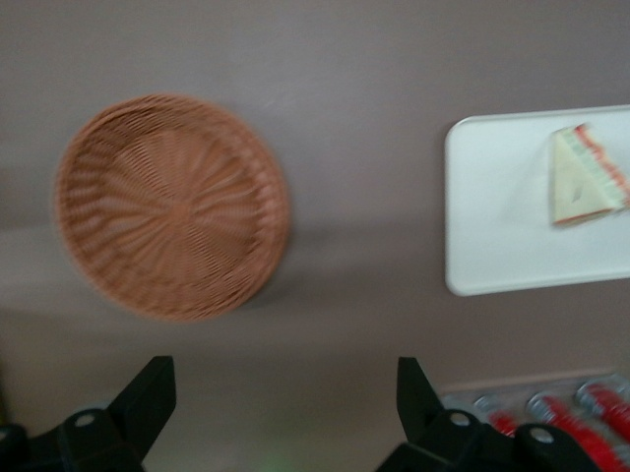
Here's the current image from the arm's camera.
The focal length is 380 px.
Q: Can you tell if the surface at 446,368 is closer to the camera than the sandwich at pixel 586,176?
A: no
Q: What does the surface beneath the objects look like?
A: It is a plain, smooth grey surface.
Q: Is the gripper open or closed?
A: The gripper is open, with its two black fingers spread apart.
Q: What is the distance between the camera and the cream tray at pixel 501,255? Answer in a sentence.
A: From the viewpoint of this photo, the cream tray at pixel 501,255 is 23.3 inches away.
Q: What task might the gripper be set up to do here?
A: It may be about to pick up or move one of the items on the table, though no action is clearly under way.
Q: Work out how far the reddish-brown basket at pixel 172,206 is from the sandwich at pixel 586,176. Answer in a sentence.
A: distance from the reddish-brown basket at pixel 172,206 to the sandwich at pixel 586,176 is roughly 22.2 inches
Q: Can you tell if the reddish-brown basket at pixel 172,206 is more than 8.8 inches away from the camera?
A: yes
